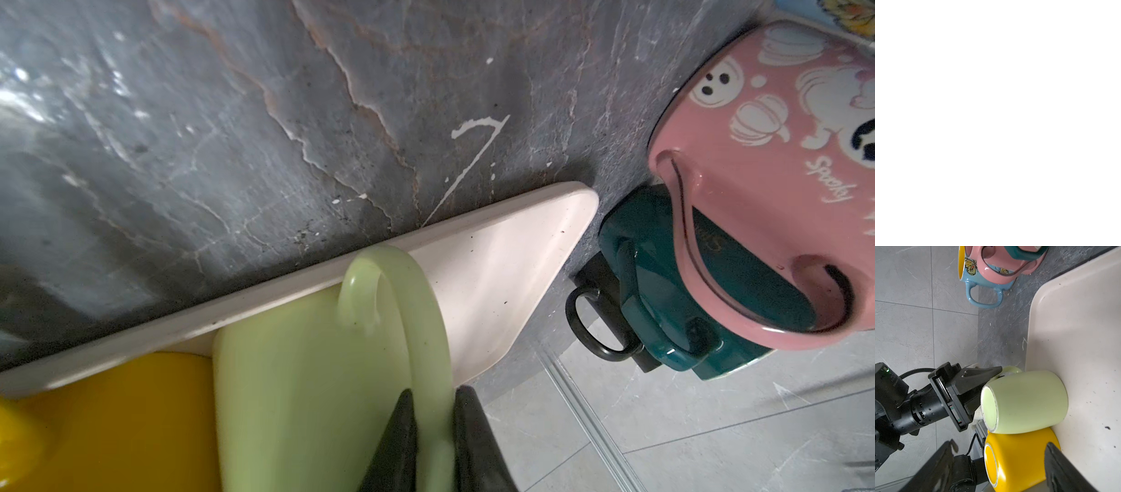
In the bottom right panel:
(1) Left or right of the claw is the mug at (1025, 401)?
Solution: right
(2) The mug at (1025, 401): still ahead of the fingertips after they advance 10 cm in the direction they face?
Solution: no
